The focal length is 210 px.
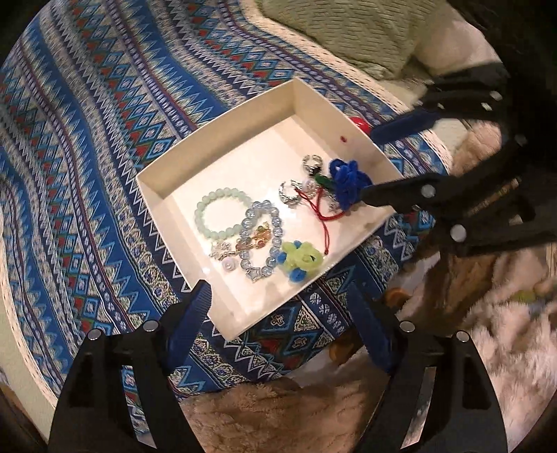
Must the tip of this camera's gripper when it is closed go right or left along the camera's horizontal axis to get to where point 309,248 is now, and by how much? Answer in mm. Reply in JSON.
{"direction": "right", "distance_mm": 27}

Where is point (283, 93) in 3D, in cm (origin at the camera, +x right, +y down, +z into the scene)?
(0.6, -14.8, 20.5)

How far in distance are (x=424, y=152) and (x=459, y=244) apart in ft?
0.768

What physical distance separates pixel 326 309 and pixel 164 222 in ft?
0.582

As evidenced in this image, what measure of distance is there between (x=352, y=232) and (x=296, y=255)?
2.75 inches

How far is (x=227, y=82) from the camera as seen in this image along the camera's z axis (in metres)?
0.261

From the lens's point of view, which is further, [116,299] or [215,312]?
[116,299]

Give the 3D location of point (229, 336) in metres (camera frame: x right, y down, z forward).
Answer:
(-0.036, 0.080, 0.142)

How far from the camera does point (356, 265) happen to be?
0.675ft

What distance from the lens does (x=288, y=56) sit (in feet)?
0.904

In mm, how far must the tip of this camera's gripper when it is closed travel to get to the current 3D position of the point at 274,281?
70

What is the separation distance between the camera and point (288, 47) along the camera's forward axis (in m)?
0.282

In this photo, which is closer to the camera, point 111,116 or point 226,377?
point 226,377

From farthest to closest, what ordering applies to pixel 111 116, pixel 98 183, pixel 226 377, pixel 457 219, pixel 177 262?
pixel 111 116
pixel 98 183
pixel 226 377
pixel 177 262
pixel 457 219

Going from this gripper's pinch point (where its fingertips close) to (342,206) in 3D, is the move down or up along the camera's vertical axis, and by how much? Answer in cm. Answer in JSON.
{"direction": "up", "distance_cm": 5.4}

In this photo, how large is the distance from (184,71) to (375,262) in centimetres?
40.8

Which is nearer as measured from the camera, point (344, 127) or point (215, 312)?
point (215, 312)

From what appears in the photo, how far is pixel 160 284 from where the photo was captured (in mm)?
198

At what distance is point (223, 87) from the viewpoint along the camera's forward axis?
25.8 centimetres

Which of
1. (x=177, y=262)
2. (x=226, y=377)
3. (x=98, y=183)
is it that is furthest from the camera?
(x=98, y=183)

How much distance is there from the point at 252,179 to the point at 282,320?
5.75 inches

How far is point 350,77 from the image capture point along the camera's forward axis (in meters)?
0.263

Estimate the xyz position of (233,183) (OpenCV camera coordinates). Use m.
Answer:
(-0.048, -0.047, 0.221)

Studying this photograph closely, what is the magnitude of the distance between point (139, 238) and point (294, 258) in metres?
0.175

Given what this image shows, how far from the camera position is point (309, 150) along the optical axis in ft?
0.755

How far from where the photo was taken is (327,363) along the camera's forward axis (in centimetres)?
51.6

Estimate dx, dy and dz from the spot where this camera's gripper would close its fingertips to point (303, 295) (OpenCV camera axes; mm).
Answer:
(25, 31, 68)
